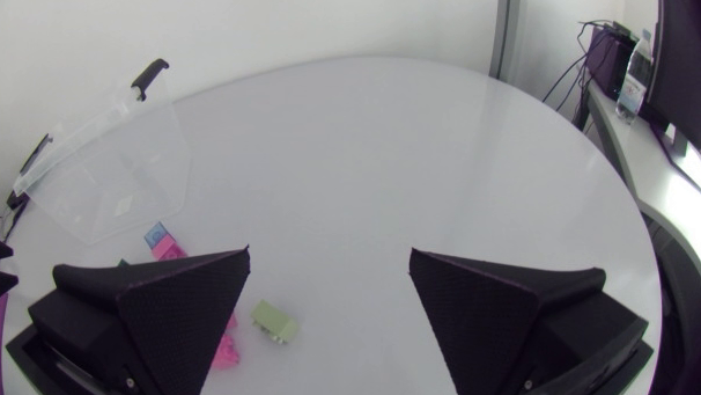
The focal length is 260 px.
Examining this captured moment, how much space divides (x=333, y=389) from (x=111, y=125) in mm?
311

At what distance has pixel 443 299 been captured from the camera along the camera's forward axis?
7.9 centimetres

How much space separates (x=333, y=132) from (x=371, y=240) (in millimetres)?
195

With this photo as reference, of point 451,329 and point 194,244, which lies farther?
point 194,244

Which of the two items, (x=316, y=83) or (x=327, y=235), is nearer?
(x=327, y=235)

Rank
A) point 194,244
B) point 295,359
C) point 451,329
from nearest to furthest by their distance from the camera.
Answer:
point 451,329 < point 295,359 < point 194,244

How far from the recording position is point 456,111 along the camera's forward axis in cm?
41.1

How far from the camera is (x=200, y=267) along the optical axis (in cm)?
6.4

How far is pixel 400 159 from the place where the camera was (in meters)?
0.341

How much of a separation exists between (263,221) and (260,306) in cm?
11.7

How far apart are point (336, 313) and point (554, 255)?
0.809ft

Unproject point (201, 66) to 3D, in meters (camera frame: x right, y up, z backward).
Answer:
(-0.380, 0.338, -0.540)

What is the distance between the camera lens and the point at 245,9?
1.538ft

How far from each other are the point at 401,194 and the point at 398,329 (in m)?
0.154

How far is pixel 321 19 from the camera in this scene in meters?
0.540

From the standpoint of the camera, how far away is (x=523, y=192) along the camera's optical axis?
287mm

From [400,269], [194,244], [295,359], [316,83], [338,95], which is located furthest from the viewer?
[316,83]

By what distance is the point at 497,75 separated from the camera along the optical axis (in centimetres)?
51.9

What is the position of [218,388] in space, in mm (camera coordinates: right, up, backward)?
(-114, -174, -167)

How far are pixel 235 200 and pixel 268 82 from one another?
361 mm

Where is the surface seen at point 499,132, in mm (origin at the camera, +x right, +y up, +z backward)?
(242, 102, -368)

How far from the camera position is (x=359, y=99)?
453mm
